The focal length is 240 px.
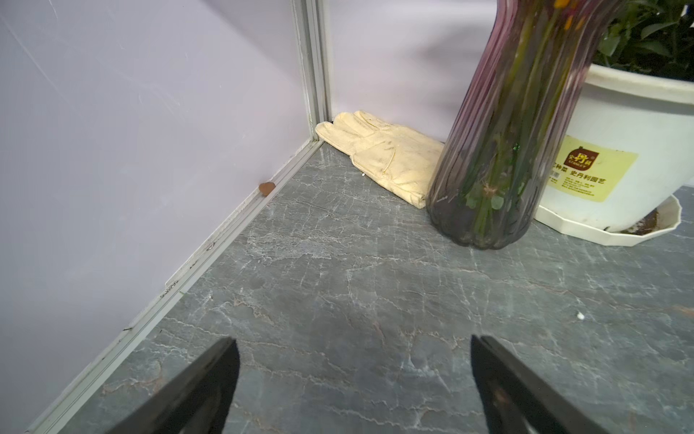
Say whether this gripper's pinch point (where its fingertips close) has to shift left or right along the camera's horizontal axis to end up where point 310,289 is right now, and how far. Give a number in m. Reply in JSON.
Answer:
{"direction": "left", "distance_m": 0.036}

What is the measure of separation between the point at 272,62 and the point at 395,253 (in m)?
0.300

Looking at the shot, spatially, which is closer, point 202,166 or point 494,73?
point 494,73

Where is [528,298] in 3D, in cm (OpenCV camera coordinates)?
(15.7, 6.9, 21.2)

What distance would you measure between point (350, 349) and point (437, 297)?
0.087 metres

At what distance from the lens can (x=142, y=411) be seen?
0.200 feet

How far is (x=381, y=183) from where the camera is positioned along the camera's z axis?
0.316 metres

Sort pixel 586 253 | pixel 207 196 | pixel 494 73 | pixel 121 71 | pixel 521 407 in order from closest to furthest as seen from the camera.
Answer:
pixel 521 407 → pixel 494 73 → pixel 121 71 → pixel 586 253 → pixel 207 196

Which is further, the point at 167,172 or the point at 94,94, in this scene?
the point at 167,172

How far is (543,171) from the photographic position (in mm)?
198

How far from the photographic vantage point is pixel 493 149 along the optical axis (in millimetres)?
196

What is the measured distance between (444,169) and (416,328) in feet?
0.450

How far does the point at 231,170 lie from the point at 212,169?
2.8 centimetres

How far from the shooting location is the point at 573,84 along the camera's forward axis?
16.3 centimetres

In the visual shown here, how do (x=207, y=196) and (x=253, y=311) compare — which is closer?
(x=253, y=311)

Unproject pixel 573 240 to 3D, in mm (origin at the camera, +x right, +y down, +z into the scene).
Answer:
(232, 25, 252)

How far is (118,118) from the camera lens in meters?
0.206

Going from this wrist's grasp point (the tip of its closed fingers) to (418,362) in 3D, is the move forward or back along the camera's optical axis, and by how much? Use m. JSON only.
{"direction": "forward", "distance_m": 0.087}

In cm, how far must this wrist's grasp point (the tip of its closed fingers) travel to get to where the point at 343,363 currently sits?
10.5

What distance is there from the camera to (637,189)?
0.212 m

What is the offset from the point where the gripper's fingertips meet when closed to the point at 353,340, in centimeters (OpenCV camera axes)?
(0.3, 4.4, 10.0)

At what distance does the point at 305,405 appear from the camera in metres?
0.168

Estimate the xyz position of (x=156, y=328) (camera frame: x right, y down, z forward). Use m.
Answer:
(-0.165, 0.092, 0.209)

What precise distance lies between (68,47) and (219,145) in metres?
0.137

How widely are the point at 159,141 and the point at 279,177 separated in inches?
6.39

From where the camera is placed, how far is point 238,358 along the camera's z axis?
9.8 centimetres

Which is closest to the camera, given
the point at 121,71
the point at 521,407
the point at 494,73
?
the point at 521,407
